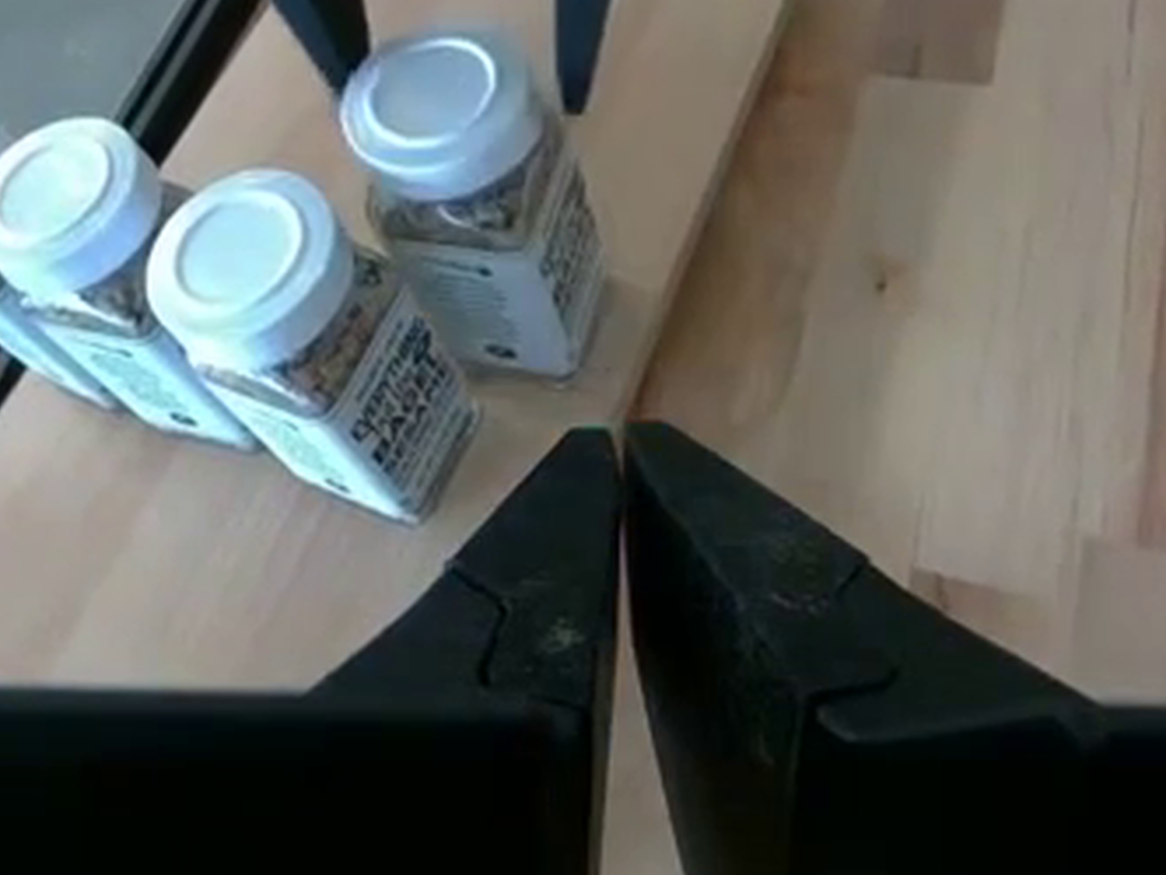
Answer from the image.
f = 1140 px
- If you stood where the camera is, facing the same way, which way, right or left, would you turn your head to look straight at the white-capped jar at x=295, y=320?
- left
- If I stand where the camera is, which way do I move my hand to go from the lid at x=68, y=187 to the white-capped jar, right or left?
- right
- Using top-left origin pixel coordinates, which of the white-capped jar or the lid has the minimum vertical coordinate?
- the lid
